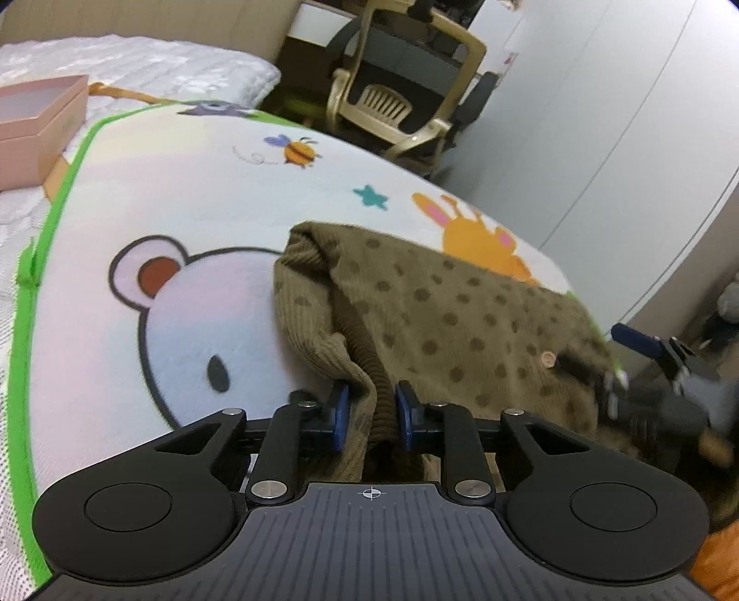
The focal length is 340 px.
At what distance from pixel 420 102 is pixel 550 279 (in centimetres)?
92.8

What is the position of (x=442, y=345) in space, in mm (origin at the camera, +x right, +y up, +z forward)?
(39, -21, 191)

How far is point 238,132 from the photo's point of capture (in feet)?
1.13

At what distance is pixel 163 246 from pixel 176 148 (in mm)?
155

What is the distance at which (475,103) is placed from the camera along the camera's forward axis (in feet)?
3.11

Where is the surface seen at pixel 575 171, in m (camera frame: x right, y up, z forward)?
(0.633, 0.422, 0.892)

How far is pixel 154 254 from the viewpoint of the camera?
191mm

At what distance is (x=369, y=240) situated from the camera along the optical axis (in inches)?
8.68

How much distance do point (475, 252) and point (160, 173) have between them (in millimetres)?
349

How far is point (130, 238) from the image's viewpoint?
189 mm

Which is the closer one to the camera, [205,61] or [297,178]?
[297,178]

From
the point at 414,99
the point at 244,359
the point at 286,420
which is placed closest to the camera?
the point at 286,420

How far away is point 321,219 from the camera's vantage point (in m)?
0.31

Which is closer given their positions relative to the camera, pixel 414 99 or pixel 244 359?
pixel 244 359

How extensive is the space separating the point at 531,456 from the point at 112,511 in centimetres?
8.9

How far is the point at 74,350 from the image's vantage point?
123mm

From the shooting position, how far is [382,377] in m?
0.15
